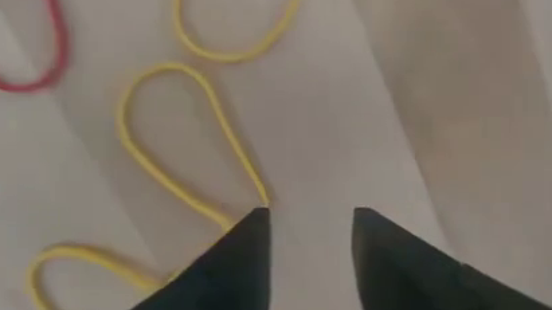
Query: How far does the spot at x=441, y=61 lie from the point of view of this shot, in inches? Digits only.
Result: 5.3
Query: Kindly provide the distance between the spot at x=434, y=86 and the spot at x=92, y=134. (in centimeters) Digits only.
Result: 10.6
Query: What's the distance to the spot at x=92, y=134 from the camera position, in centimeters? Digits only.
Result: 13.1
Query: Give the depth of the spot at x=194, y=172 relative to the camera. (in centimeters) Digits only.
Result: 13.7
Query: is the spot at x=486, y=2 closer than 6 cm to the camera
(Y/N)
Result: N
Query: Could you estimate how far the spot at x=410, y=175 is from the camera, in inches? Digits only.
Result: 5.7
